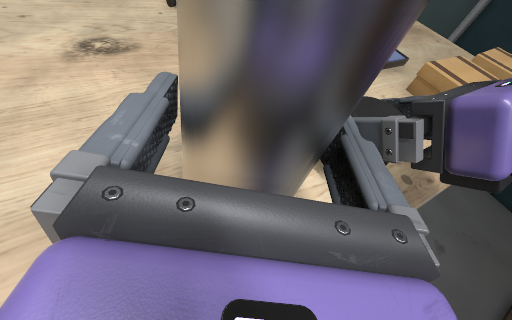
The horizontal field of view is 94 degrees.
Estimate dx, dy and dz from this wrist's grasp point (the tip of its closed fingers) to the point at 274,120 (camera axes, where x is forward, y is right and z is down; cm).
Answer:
(-7.6, 0.6, 1.7)

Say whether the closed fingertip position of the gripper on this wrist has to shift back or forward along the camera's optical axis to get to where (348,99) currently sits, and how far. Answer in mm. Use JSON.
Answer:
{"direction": "back", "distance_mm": 75}

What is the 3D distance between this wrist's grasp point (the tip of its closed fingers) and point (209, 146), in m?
0.064

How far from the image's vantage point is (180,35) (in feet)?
0.250

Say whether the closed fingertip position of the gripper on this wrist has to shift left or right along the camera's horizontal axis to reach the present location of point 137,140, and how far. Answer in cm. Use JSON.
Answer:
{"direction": "left", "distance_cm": 4.4}

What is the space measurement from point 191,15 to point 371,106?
8.59 inches

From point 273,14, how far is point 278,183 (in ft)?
0.226

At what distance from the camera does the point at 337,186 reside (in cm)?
12.7

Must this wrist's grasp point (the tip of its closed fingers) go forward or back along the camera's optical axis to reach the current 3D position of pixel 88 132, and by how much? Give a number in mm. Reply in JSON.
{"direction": "forward", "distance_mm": 75}

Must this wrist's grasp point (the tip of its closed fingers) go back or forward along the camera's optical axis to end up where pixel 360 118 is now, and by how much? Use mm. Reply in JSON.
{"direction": "forward", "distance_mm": 37}

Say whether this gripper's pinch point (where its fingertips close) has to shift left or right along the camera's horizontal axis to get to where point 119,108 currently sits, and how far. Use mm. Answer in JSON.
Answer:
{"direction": "left", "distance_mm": 57}

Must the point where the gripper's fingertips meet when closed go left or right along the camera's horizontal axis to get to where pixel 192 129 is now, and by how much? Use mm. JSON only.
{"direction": "left", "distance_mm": 25}

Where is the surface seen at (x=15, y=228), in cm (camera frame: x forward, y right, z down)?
(16.6, -16.7, 4.7)

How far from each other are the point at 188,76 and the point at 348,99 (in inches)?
2.09

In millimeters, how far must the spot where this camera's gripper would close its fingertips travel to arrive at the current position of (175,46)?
263

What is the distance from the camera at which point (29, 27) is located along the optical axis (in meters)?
0.300

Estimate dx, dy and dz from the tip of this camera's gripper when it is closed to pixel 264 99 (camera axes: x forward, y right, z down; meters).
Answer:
(-0.081, 0.003, 0.012)

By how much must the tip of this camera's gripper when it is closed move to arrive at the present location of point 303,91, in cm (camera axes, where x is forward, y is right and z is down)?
(-8.4, 1.4, 1.1)

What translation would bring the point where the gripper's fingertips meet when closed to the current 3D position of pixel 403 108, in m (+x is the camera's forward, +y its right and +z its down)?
(0.107, 0.159, -0.026)

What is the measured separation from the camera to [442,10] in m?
1.238
